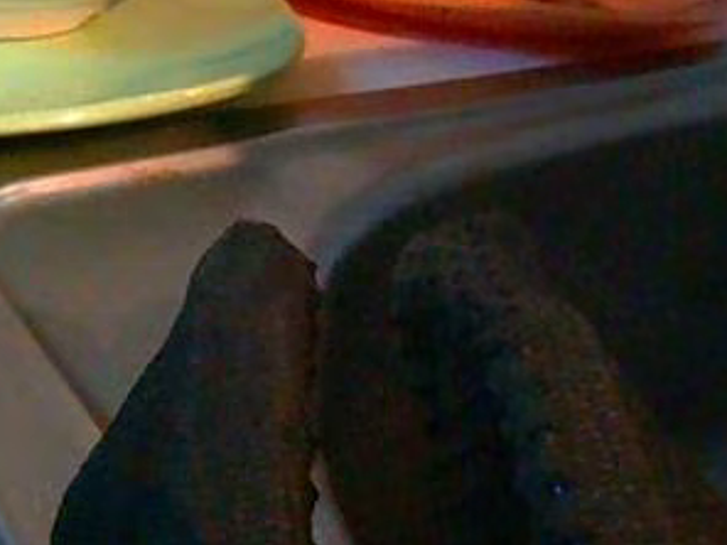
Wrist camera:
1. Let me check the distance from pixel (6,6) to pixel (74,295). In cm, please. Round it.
10
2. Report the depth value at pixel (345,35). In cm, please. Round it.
29
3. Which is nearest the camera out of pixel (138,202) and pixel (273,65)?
pixel (138,202)
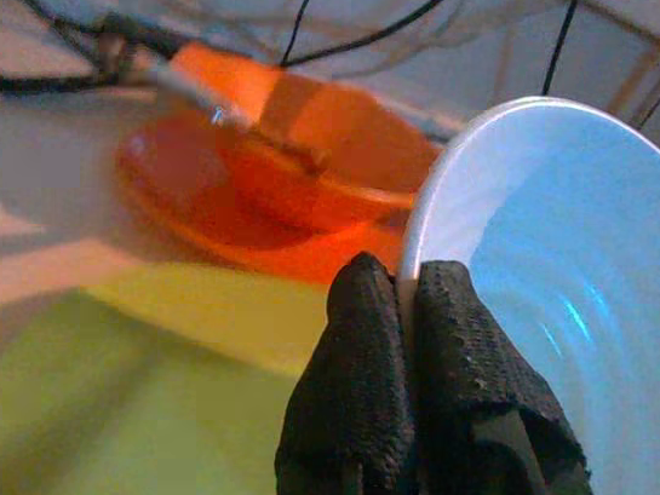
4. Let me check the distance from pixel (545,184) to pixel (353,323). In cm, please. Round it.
10
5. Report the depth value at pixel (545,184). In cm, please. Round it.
15
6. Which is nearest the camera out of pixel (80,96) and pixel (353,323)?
pixel (353,323)
